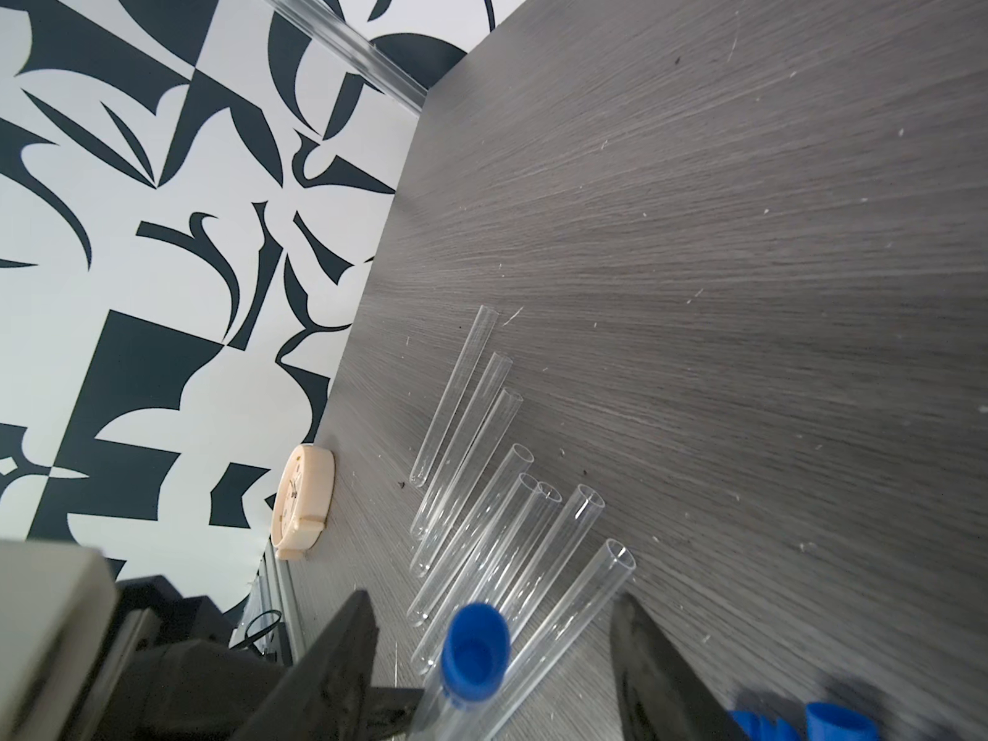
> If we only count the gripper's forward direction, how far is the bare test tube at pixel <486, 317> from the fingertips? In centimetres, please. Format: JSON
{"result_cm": 26.7}
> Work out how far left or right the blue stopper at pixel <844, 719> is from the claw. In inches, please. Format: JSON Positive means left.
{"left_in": -3.8}
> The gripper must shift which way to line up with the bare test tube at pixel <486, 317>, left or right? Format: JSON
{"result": "left"}
